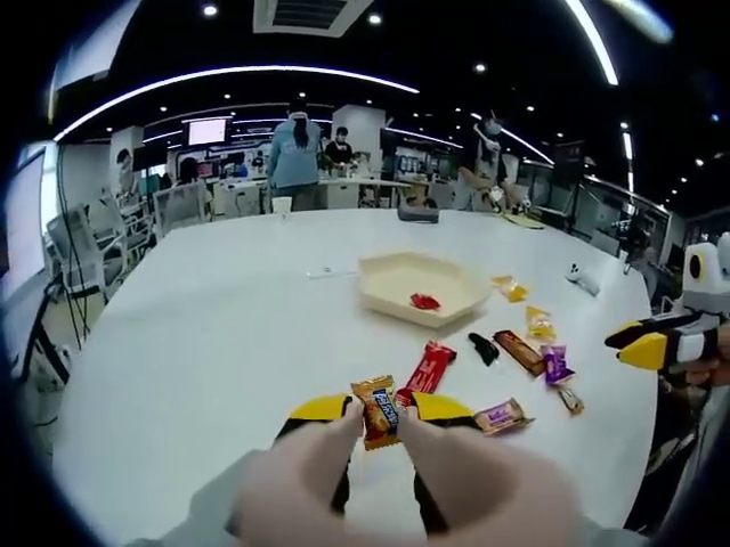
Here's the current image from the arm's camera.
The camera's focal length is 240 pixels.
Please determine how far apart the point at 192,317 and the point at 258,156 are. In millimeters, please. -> 5955
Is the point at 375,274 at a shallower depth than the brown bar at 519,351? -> no
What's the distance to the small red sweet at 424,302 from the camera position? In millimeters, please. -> 344
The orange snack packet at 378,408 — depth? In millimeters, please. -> 114
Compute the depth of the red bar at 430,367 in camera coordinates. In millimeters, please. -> 231
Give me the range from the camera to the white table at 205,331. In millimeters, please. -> 260
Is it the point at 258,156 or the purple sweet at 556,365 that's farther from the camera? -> point at 258,156
